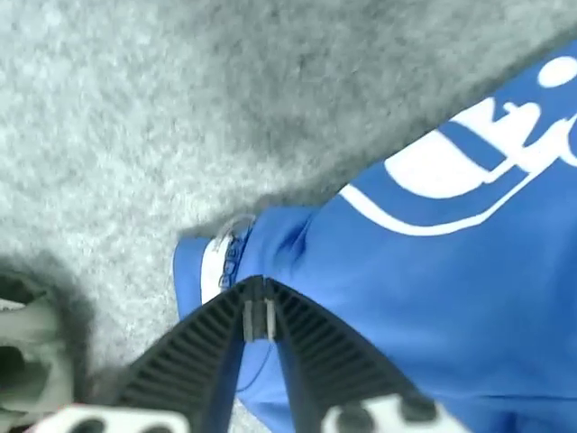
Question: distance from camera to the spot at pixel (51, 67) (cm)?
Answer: 14.8

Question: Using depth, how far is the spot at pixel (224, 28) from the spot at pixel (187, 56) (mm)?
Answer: 16

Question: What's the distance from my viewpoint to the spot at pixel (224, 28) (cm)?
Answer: 14.4

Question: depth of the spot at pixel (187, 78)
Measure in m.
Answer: 0.149

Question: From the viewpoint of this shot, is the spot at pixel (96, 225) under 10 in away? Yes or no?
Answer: Yes.

